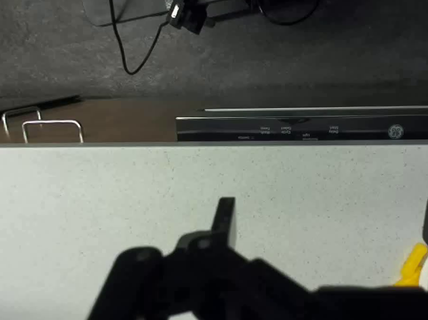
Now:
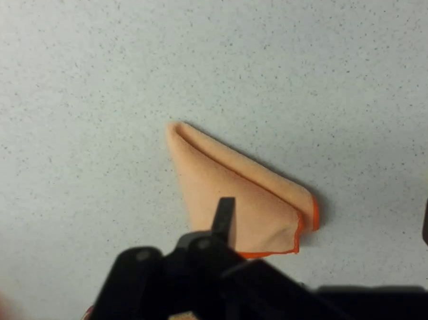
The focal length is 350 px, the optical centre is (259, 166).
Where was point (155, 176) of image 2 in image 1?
hidden
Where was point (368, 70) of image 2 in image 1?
[342, 216]
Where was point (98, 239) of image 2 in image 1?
hidden
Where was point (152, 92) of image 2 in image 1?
[191, 223]
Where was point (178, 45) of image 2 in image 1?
[212, 195]
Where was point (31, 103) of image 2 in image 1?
[104, 225]
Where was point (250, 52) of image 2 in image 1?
[261, 201]
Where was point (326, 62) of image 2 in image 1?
[313, 210]
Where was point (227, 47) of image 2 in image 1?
[245, 197]
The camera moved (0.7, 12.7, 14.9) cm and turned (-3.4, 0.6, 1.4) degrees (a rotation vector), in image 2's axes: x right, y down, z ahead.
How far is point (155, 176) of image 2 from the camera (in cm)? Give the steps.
In image 1: hidden, so can't triangulate
Depth ≈ 38.1 cm
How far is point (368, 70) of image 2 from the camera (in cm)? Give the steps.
In image 1: (342, 216)
Lens distortion: small
Without the rotation = (342, 216) rotated by (3.4, -0.6, -1.4) degrees = (339, 193)
Disparity in y = 193 - 70 = 123 px
Pixels from centre = 193 - 166 = 27 px
Depth = (focal length · move down - pixels from centre · move ahead) / disparity = (350 · 12.7 - 27 · 14.9) / 123 = (4445 - 402.3) / 123 = 4042.7 / 123 = 32.9 cm
